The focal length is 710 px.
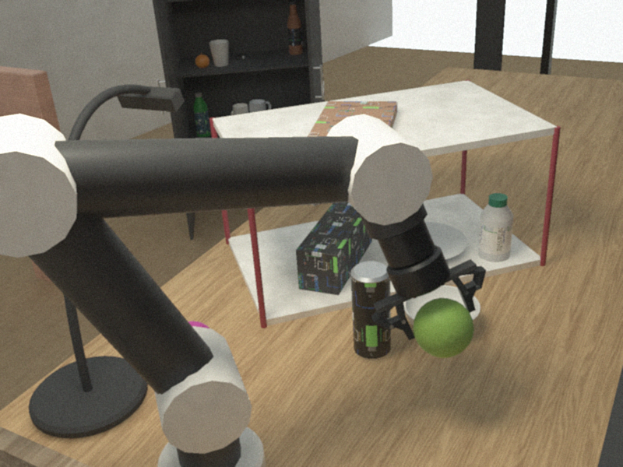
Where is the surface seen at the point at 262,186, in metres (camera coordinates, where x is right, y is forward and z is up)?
(-0.046, 0.677, 0.045)

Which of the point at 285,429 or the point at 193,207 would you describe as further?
the point at 285,429

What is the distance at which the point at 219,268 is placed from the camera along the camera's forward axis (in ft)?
4.070

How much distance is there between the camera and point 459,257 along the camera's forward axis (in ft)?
3.951

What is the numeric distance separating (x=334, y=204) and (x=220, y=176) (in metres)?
0.605

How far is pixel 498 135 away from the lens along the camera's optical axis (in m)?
1.057

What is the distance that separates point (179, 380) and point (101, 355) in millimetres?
382

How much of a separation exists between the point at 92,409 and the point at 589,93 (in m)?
1.630

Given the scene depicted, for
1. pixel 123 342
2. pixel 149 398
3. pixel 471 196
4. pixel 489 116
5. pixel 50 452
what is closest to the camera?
pixel 50 452

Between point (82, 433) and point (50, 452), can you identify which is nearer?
point (50, 452)

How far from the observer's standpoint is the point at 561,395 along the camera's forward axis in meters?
0.906

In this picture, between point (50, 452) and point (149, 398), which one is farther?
point (149, 398)

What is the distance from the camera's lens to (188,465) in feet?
2.526

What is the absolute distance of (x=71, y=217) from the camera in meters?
0.580

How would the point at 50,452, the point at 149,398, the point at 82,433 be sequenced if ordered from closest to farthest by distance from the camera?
1. the point at 50,452
2. the point at 82,433
3. the point at 149,398

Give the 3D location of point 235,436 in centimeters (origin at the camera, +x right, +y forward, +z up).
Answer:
(-7.9, 73.7, -21.1)

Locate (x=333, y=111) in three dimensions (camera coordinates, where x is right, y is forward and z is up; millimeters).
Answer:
(36, 1145, 197)

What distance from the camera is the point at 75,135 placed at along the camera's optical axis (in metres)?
0.852

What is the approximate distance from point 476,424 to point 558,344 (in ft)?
0.689

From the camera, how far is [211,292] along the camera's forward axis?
3.852 ft

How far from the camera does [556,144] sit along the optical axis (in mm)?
1083

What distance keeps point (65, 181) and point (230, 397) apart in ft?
0.913

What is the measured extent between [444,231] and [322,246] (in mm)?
269
